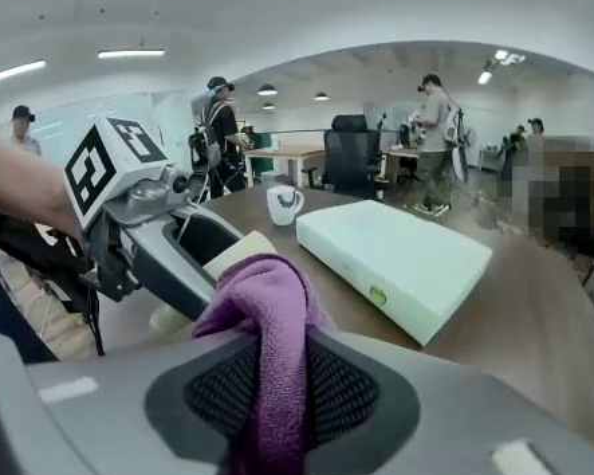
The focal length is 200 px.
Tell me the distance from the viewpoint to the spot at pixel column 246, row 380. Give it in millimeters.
83 millimeters.
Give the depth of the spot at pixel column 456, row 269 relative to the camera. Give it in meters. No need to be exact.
0.26 meters.
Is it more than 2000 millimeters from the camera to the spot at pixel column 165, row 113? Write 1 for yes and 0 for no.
1
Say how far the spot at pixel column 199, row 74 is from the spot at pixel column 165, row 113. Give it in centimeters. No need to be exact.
131 centimeters.
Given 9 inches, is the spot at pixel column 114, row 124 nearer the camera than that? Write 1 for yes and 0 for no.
1
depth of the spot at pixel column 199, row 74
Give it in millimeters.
3875 millimeters.
